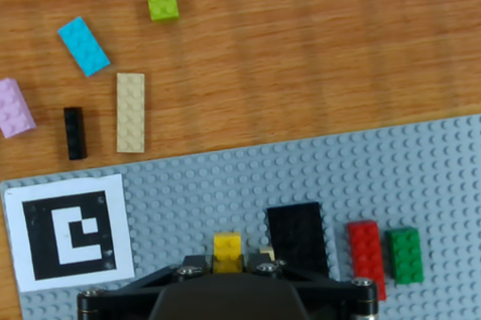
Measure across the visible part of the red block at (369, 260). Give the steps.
Actual size ≈ 1.7 cm
Opposite edges: (353, 263), (381, 259)
Size in pixels = sqrt((381 - 353)^2 + (263 - 259)^2) = 28 px
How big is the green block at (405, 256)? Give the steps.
Actual size ≈ 3.4 cm
Opposite edges: (401, 228), (410, 283)
Size in pixels = sqrt((410 - 401)^2 + (283 - 228)^2) = 56 px
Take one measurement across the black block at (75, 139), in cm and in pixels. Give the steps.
Actual size ≈ 3.1 cm
Opposite edges: (72, 108), (78, 159)
Size in pixels = sqrt((78 - 72)^2 + (159 - 108)^2) = 51 px
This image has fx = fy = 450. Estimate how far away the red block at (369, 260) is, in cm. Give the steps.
Distance = focal length * actual size / size in pixels = 450 * 1.7 / 28 = 27.3 cm
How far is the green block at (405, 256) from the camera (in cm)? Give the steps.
Distance = focal length * actual size / size in pixels = 450 * 3.4 / 56 = 27.3 cm
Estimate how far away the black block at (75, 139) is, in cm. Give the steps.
Distance = focal length * actual size / size in pixels = 450 * 3.1 / 51 = 27.4 cm
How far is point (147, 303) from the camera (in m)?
0.126
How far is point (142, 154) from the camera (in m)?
0.283
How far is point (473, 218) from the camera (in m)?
0.286
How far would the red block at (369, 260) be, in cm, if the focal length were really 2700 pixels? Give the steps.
Distance = focal length * actual size / size in pixels = 2700 * 1.7 / 28 = 163.9 cm
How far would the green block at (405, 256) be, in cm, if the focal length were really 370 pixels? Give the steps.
Distance = focal length * actual size / size in pixels = 370 * 3.4 / 56 = 22.5 cm
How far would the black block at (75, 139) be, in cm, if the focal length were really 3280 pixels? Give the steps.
Distance = focal length * actual size / size in pixels = 3280 * 3.1 / 51 = 199.4 cm
